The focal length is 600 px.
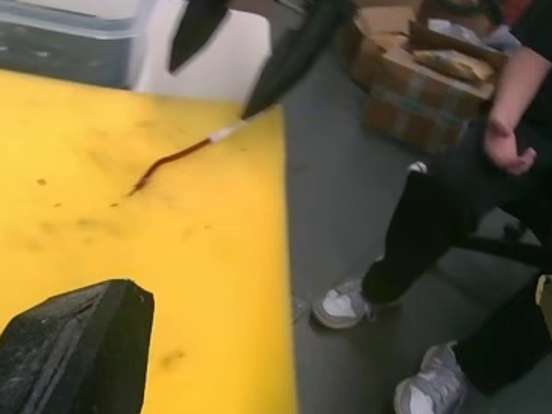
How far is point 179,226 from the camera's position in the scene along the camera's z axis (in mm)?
282

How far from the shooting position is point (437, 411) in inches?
42.02

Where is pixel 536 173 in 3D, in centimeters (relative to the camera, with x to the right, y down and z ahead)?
(46.8, -6.0, 106.8)

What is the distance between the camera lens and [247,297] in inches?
9.96

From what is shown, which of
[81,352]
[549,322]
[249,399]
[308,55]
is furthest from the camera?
[308,55]

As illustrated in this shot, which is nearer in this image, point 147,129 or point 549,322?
point 549,322

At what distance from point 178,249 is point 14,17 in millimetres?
187

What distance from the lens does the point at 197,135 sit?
34.9 cm

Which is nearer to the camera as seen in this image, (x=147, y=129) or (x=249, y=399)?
(x=249, y=399)

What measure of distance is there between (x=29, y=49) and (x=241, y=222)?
0.592 ft

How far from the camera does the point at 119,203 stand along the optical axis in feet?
0.94

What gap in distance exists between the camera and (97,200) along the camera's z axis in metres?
0.28

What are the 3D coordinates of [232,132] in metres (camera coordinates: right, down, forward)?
(-0.025, -0.044, 0.359)

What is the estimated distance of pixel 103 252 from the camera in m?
0.26

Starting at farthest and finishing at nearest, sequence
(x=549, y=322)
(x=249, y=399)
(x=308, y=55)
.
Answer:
(x=308, y=55) > (x=249, y=399) > (x=549, y=322)

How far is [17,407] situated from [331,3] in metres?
0.30

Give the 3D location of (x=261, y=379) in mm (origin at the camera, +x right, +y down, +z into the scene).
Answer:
(-5, 65, 220)

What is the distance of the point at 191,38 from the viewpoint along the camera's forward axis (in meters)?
0.36

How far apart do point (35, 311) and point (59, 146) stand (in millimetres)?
252

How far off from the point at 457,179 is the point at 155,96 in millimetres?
795

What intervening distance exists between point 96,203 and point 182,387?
110mm

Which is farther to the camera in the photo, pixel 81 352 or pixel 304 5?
pixel 304 5

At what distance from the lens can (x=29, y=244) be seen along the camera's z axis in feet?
0.82
